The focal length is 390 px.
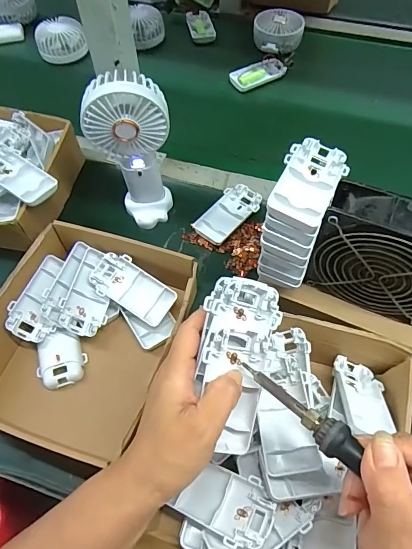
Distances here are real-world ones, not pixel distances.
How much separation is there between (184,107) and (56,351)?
0.421m

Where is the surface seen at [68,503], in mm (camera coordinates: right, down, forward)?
(-99, 165, 283)

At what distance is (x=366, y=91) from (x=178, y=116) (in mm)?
313

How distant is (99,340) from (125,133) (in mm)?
223

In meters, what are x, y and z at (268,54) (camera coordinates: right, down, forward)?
(0.109, -0.383, 0.682)

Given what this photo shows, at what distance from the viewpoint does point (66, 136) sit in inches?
20.13

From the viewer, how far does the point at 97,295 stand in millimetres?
435

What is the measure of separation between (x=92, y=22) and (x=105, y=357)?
34.7 cm

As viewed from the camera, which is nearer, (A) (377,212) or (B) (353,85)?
(A) (377,212)

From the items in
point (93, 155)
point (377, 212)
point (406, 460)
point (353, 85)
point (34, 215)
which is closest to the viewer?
point (406, 460)

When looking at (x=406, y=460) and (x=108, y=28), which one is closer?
(x=406, y=460)

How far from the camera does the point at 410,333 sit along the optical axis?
38.5 cm

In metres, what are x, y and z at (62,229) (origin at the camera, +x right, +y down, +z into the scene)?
(-0.161, -0.050, 0.440)

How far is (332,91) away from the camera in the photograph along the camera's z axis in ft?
2.138

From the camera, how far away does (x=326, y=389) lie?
1.250 ft

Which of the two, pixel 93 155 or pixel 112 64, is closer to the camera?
pixel 112 64

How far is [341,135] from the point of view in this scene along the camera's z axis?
619mm

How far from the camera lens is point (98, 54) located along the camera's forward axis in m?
0.417

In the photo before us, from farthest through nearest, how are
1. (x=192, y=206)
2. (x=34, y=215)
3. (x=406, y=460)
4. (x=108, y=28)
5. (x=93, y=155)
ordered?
(x=93, y=155)
(x=192, y=206)
(x=34, y=215)
(x=108, y=28)
(x=406, y=460)

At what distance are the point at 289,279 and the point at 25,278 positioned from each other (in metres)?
0.277

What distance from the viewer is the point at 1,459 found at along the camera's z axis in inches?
15.43

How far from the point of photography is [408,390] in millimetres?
338

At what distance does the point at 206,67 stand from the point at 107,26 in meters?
0.337
